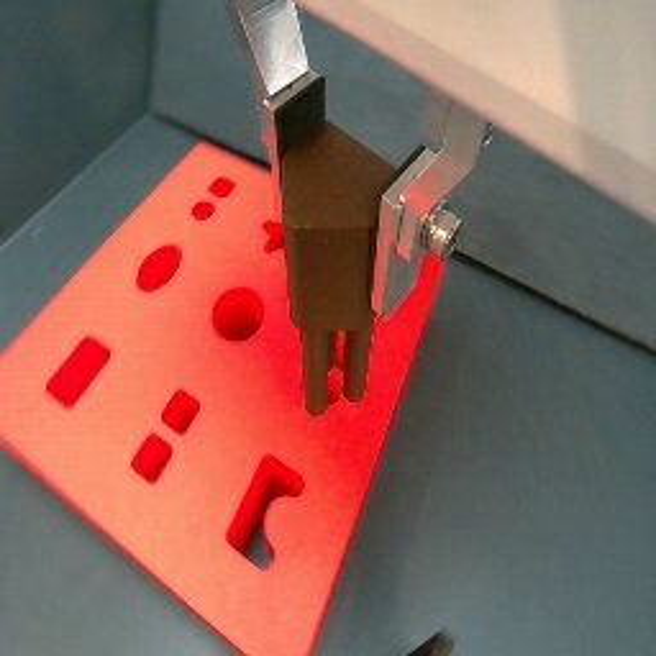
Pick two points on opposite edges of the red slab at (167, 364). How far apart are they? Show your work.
Real size ≈ 22.9 cm
Endpoints: (52, 301), (371, 476)
Size in pixels = √((371 - 52)² + (476 - 301)²) = 364 px
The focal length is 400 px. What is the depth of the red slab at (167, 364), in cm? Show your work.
Depth = focal length × real size / size in pixels = 400 × 22.9 / 364 = 25.2 cm
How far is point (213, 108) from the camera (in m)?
0.431
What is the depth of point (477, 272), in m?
0.365
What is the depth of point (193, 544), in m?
0.202
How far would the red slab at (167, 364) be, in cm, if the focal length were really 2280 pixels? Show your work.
Depth = focal length × real size / size in pixels = 2280 × 22.9 / 364 = 143.4 cm
